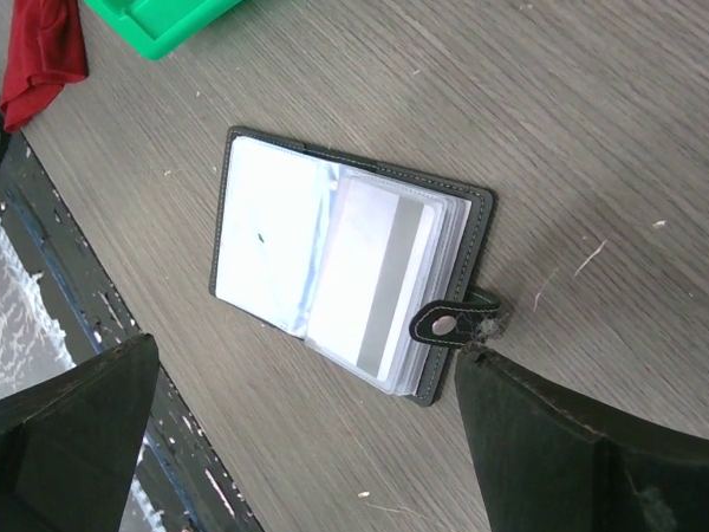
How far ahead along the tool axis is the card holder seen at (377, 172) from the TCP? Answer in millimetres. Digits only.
113
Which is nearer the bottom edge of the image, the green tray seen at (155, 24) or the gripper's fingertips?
the gripper's fingertips
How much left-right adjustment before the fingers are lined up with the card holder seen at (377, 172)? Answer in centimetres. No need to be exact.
right: 3
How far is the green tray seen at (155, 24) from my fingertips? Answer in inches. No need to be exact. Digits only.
8
